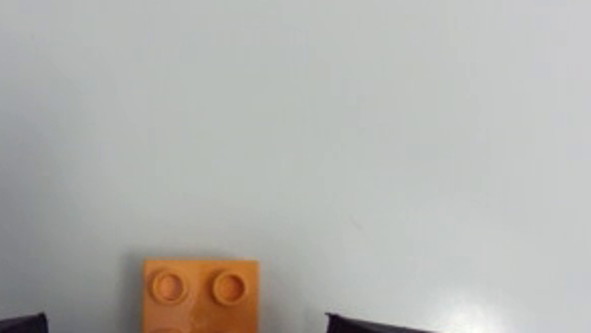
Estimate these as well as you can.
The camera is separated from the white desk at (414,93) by 162 mm.
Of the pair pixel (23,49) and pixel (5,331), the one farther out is pixel (23,49).
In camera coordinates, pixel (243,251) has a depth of 140 mm.
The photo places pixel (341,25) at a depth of 166 mm.
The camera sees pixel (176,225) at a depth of 140 mm.
